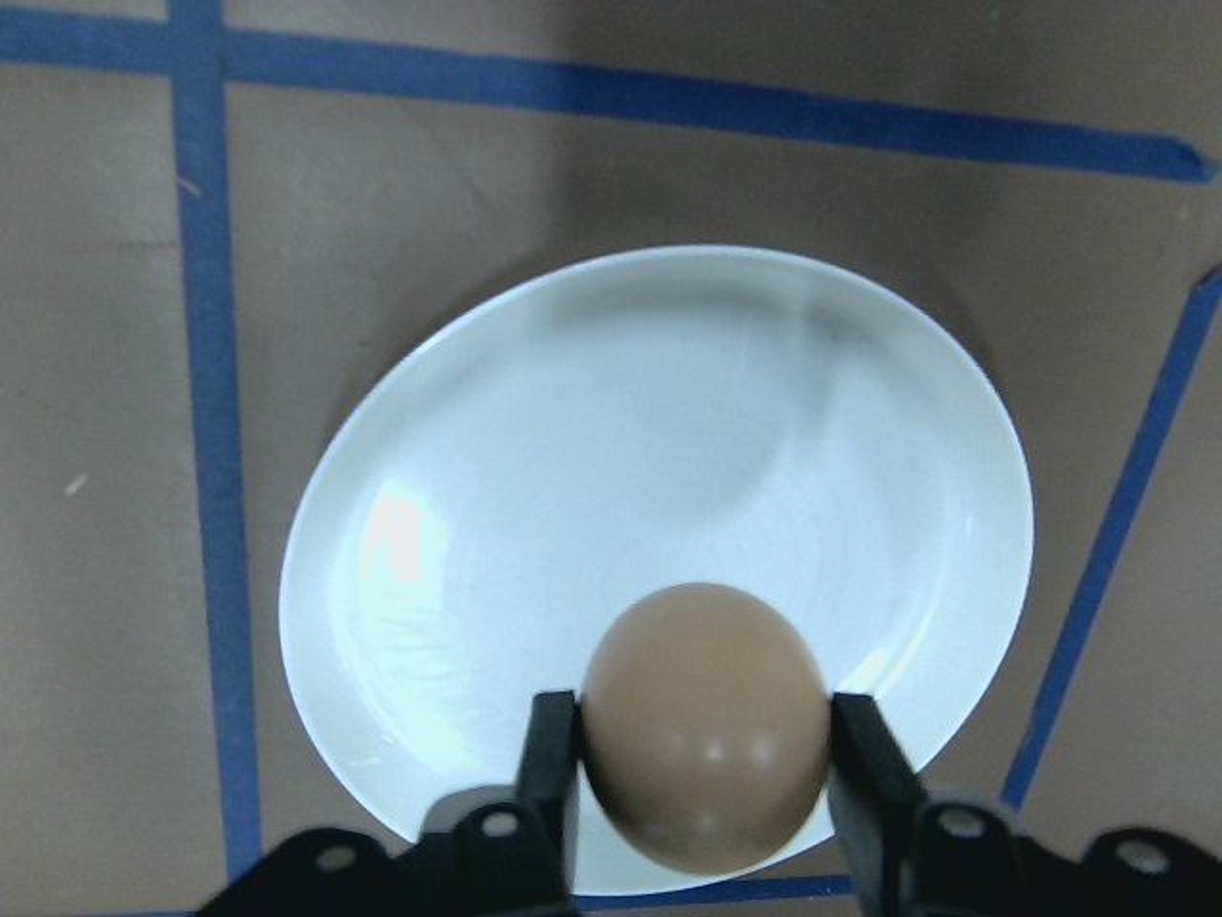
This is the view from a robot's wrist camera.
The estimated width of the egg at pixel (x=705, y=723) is 4 centimetres.
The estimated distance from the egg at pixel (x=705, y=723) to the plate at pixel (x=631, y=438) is 9 centimetres.
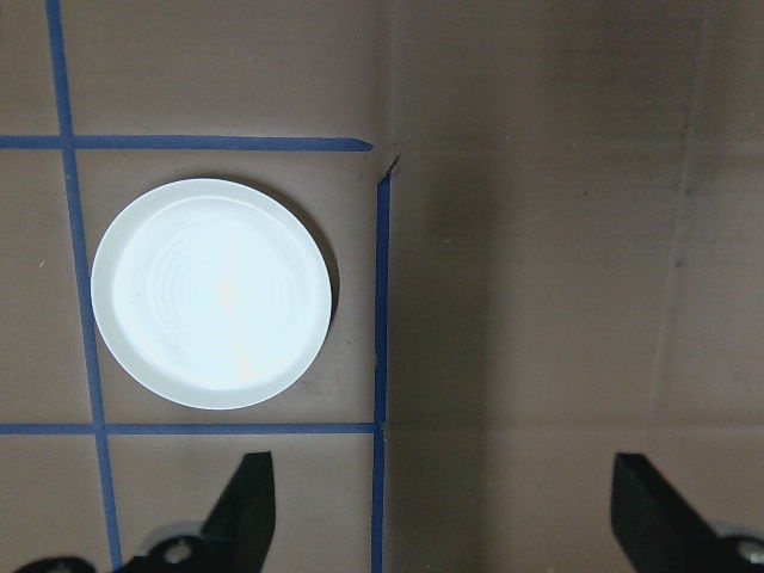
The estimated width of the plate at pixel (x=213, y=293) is 19 centimetres.
